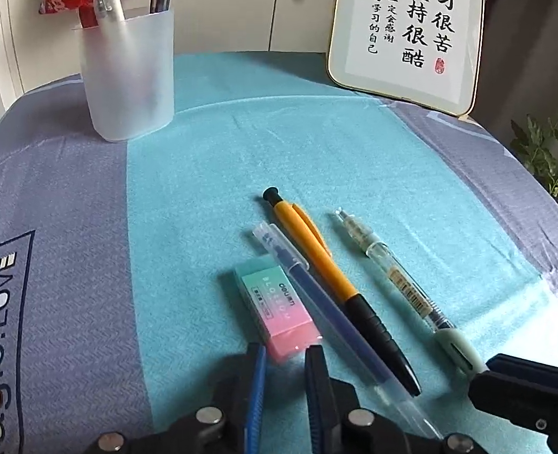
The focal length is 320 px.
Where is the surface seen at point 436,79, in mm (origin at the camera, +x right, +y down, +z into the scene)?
(185, -184, 327)

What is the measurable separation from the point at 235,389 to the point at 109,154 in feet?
0.64

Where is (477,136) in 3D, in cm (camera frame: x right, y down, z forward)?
(23.1, -11.5, 31.9)

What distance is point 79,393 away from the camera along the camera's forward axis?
9.8cm

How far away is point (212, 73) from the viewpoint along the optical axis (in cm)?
32.9

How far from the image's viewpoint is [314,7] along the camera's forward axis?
1.798 ft

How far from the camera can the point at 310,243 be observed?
158 mm

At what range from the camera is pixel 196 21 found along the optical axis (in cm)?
51.2

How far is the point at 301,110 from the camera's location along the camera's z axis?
27.7cm

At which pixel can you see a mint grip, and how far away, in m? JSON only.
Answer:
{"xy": [403, 288], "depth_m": 0.147}

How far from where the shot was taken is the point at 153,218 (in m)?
0.17

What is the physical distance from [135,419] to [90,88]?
21.2 cm

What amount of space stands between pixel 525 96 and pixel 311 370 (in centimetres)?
87.0

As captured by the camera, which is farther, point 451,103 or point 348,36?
point 451,103

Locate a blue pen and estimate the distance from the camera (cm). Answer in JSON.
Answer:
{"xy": [330, 318], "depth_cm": 13.4}

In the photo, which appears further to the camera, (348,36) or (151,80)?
(348,36)

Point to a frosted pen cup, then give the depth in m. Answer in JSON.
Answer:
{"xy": [128, 74], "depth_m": 0.188}

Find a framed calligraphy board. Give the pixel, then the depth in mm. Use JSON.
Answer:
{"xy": [409, 17], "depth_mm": 299}

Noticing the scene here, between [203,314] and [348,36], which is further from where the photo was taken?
[348,36]

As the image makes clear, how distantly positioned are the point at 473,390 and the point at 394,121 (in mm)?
255

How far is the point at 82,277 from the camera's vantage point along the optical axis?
0.14 m
